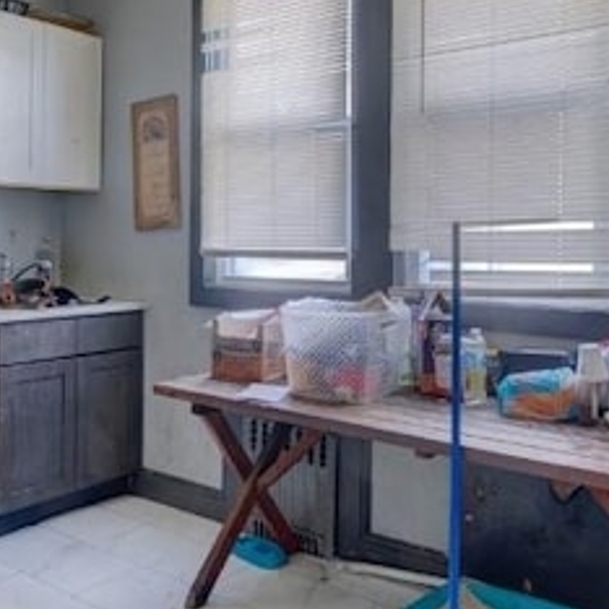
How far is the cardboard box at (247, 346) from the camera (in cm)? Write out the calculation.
Edges: (210, 346), (283, 346)
Actual size ≈ 25.7 cm
Apparent size = 283 − 210 = 73 px
Focal length ≈ 750 px
Distance = focal length × actual size ÷ apparent size = 750 × 25.7 ÷ 73 = 264.0 cm
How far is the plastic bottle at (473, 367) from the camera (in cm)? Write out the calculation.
Edges: (472, 328), (475, 406)
Actual size ≈ 24.2 cm
Apparent size = √((475 − 472)² + (406 − 328)²) = 78 px
Distance = focal length × actual size ÷ apparent size = 750 × 24.2 ÷ 78 = 232.7 cm
